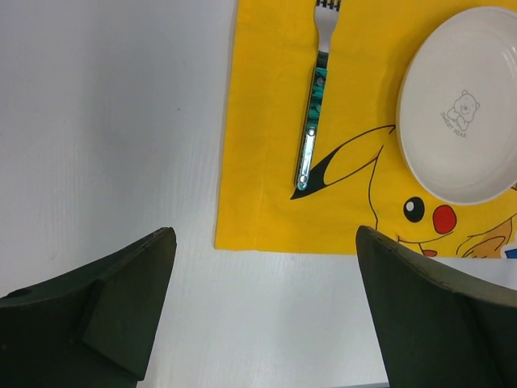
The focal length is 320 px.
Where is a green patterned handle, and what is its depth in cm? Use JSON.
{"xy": [320, 73], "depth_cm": 29.0}
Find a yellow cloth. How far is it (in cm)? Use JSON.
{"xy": [380, 34], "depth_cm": 30.4}
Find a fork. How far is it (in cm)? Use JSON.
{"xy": [329, 19], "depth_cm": 28.8}
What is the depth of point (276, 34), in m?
0.280
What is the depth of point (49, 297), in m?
0.070
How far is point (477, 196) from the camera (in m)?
0.360
